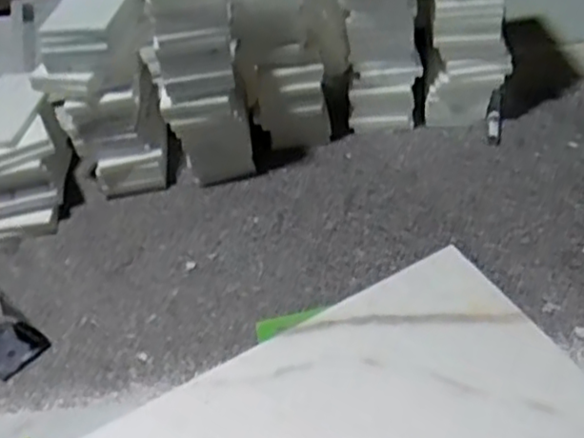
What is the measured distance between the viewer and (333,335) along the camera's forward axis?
0.603 meters

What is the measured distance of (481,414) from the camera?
539 mm

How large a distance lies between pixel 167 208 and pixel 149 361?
242 millimetres

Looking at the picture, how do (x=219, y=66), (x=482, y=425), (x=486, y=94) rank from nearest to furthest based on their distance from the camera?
(x=482, y=425)
(x=219, y=66)
(x=486, y=94)

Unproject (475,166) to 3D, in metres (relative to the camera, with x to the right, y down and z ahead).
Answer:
(0.220, -0.063, 0.848)

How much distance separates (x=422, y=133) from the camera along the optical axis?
3.026 ft

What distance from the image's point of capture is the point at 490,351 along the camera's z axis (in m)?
0.582

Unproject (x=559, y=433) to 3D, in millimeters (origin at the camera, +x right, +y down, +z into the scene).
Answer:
(200, 160, 521)

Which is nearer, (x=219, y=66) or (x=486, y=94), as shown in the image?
(x=219, y=66)

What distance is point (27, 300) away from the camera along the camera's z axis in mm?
756

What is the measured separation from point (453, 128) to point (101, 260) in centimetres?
46.6

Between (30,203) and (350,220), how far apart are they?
0.374 m

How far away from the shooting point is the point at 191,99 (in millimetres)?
807

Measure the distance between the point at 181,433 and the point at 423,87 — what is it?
1.803 ft

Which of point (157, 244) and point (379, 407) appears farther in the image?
point (157, 244)

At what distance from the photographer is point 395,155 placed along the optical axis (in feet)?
2.896

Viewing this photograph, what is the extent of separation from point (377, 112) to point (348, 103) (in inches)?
1.57

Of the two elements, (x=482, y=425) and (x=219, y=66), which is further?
(x=219, y=66)

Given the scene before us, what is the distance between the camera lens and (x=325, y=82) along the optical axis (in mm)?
914

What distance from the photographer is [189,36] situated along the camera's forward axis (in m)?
0.763

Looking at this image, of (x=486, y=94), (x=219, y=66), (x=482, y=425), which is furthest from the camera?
(x=486, y=94)

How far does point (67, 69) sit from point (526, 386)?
59.0cm

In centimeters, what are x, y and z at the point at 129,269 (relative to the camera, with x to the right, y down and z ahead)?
(-17.7, 5.6, 78.2)
